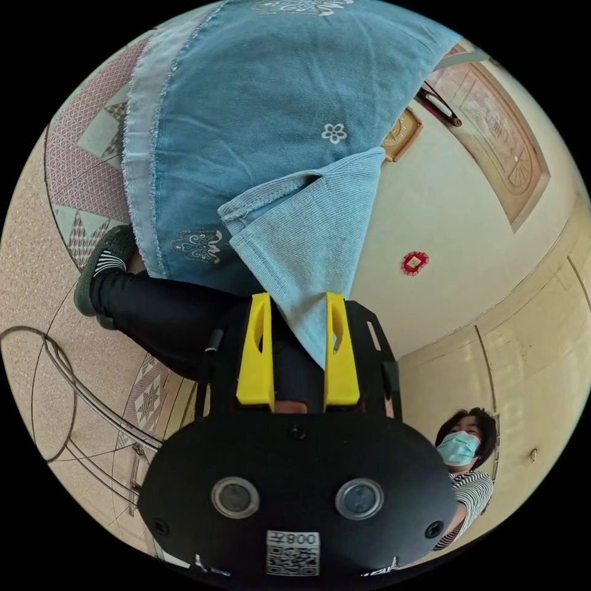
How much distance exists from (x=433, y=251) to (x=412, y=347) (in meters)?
2.157

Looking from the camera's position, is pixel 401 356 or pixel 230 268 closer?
pixel 230 268

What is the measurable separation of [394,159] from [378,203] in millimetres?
402

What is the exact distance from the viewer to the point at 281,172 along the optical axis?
0.205 m

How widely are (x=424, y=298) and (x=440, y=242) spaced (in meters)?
0.833

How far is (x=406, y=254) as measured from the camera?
4.990 feet

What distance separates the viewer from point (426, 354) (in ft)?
8.476

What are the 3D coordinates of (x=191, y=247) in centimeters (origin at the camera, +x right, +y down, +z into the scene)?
(-23.3, -11.6, 32.9)

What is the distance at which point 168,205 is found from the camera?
0.251m

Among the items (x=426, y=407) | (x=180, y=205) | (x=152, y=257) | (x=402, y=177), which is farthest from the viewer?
(x=426, y=407)

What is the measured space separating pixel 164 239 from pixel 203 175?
188mm

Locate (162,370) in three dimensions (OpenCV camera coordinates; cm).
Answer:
(-116.7, 61.2, 114.9)

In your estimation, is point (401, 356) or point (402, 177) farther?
point (401, 356)

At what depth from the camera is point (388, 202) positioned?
3.915 feet

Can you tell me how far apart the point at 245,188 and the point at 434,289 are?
2.360 metres

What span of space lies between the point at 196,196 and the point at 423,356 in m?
3.722

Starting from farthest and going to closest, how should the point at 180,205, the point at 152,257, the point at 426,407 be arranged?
the point at 426,407, the point at 152,257, the point at 180,205

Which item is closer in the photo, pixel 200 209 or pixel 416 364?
pixel 200 209

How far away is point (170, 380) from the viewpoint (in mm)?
1317

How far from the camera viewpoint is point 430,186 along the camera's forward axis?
0.973 m

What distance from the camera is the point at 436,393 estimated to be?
2065mm

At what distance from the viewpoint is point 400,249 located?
4.920 ft

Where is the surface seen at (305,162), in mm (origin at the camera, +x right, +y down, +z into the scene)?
(12, -187, 192)
